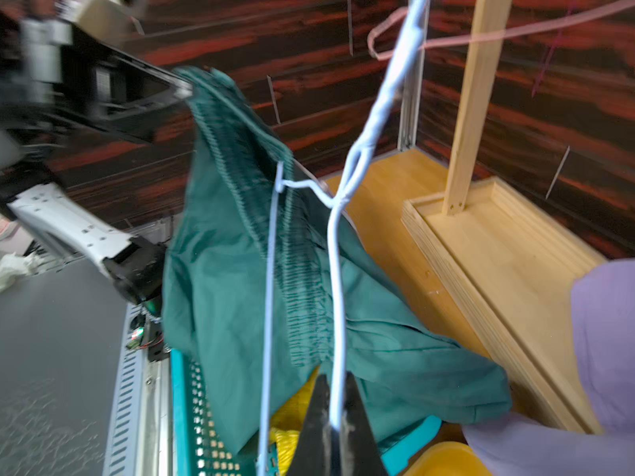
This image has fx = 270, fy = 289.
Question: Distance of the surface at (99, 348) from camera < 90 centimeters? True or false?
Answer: True.

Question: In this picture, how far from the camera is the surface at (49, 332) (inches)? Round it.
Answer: 21

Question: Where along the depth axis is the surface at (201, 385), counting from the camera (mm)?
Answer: 351

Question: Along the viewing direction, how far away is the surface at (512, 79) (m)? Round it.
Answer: 0.53

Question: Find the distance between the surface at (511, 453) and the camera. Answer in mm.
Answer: 230

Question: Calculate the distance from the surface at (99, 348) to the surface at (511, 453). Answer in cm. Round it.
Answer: 63

